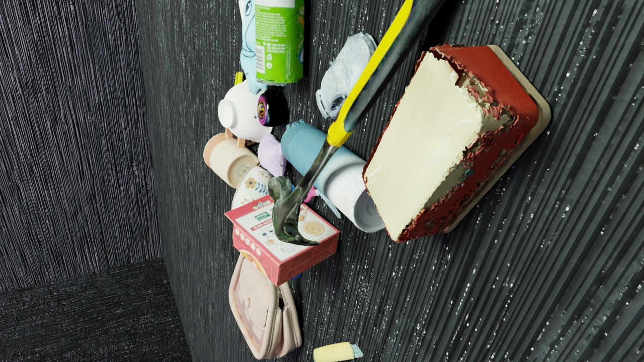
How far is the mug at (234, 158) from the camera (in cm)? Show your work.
Edges: (210, 139), (246, 173)
Actual size across the line of sight: about 10.1 cm
Size in the image = sqrt((246 - 210)^2 + (173 - 139)^2) = 50 px
Focal length: about 460 px
Distance = focal length * actual size / size in the image = 460 * 10.1 / 50 = 92.9 cm
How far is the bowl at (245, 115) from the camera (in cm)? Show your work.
Edges: (227, 91), (270, 133)
Actual size across the line of sight: about 10.7 cm
Size in the image = sqrt((270 - 227)^2 + (133 - 91)^2) = 60 px
Distance = focal length * actual size / size in the image = 460 * 10.7 / 60 = 82.0 cm
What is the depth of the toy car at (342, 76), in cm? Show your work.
Edges: (368, 33), (321, 114)
Actual size across the line of sight: about 10.8 cm
Size in the image = sqrt((368 - 321)^2 + (114 - 33)^2) = 94 px
Distance = focal length * actual size / size in the image = 460 * 10.8 / 94 = 52.9 cm
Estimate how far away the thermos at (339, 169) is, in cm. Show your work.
Edges: (290, 123), (384, 228)
Actual size across the line of sight: about 17.4 cm
Size in the image = sqrt((384 - 290)^2 + (228 - 123)^2) = 141 px
Distance = focal length * actual size / size in the image = 460 * 17.4 / 141 = 56.8 cm
